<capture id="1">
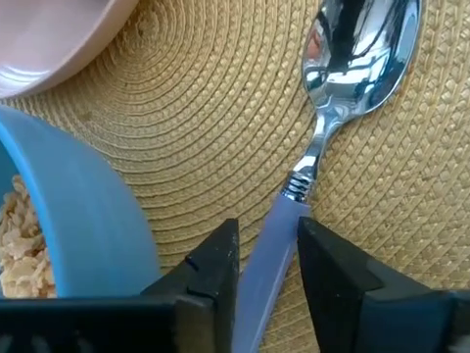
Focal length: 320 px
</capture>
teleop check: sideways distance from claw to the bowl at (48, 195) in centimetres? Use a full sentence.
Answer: Measured sideways from the fingers, the position of the bowl at (48, 195) is 5.8cm to the left.
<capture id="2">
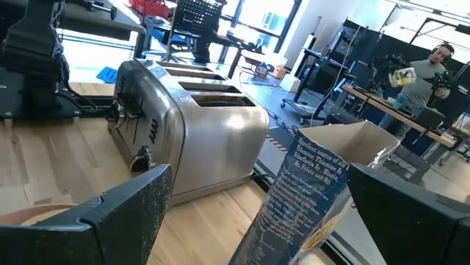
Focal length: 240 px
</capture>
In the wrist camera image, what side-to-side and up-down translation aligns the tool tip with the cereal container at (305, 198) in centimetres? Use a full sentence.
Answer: The horizontal and vertical correction to target the cereal container at (305, 198) is 5.6cm to the right and 9.2cm down.
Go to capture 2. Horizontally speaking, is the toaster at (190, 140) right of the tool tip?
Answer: no
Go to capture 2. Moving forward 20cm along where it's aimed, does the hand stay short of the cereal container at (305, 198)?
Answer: no
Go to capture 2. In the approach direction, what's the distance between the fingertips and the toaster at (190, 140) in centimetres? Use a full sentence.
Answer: For the fingertips to be even with the toaster at (190, 140), the arm must advance 24.9cm.
